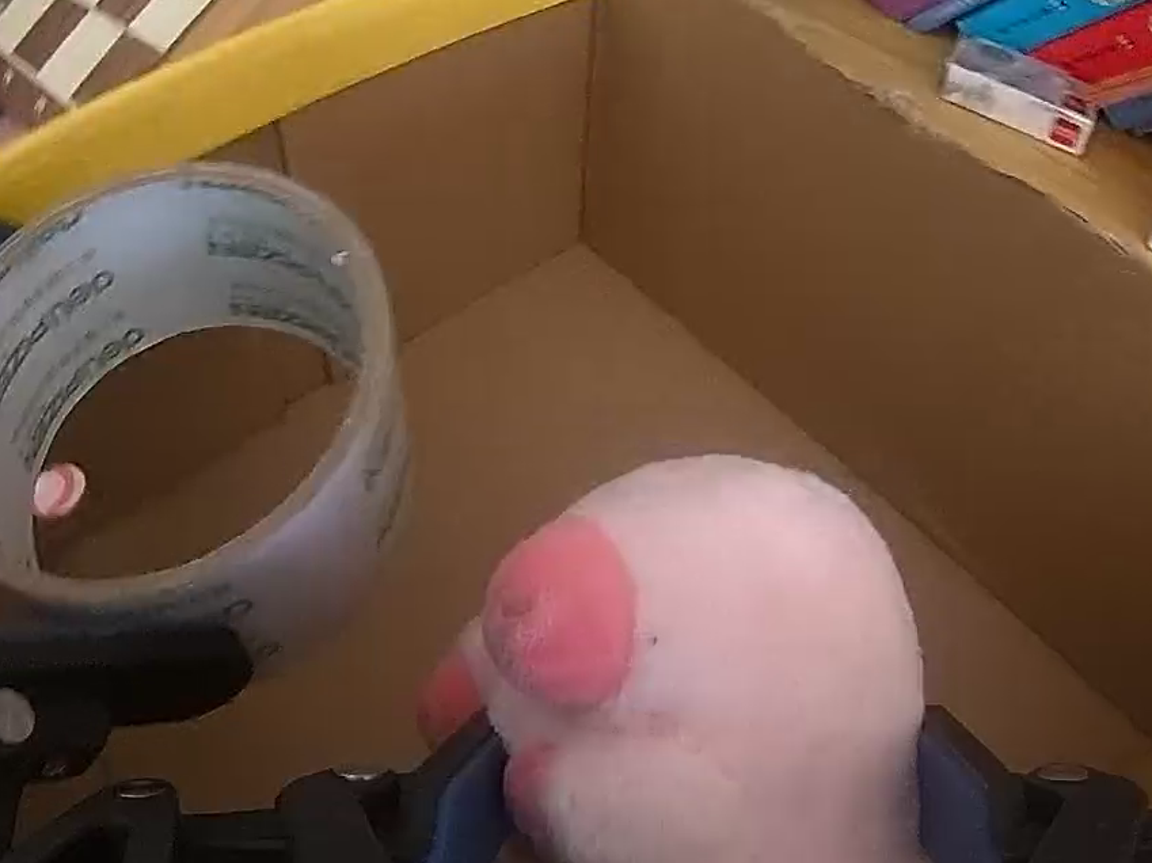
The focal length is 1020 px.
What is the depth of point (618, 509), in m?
0.121
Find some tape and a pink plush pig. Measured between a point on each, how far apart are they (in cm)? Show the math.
Tape: pixel (170, 396), depth ≈ 22.4 cm
Pink plush pig: pixel (726, 666), depth ≈ 11.3 cm
Offset across the image ≈ 14.0 cm
Depth offset = 22.4 - 11.3 = 11.1 cm
Straight-line distance = √(offset across the image² + depth offset²) = √(14.0² + 11.1²) = 17.9 cm
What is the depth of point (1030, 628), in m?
0.251
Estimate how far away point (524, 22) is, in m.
0.237
